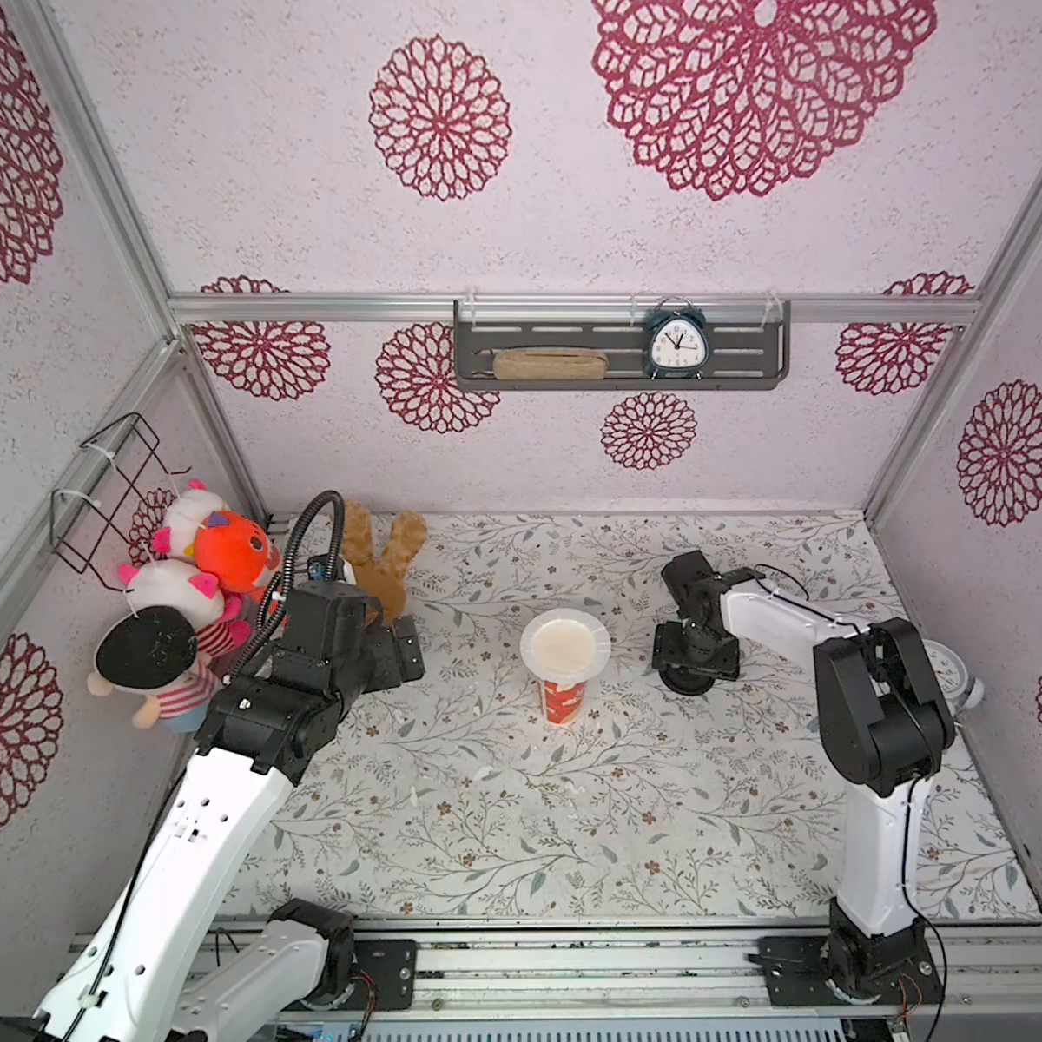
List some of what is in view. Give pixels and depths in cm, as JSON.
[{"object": "red white paper cup", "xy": [563, 704], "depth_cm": 89.9}, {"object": "teal alarm clock", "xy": [676, 343], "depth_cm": 91.4}, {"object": "pink white pig plush", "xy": [213, 614], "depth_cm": 88.9}, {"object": "aluminium base rail", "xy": [984, 969], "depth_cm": 77.2}, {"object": "orange red plush toy", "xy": [242, 556], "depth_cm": 94.7}]
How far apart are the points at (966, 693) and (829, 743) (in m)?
0.505
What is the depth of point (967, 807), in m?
0.892
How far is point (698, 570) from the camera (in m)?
0.846
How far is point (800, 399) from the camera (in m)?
1.103
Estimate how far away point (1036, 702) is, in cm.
88.4
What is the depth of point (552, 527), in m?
1.231
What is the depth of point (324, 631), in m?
0.524
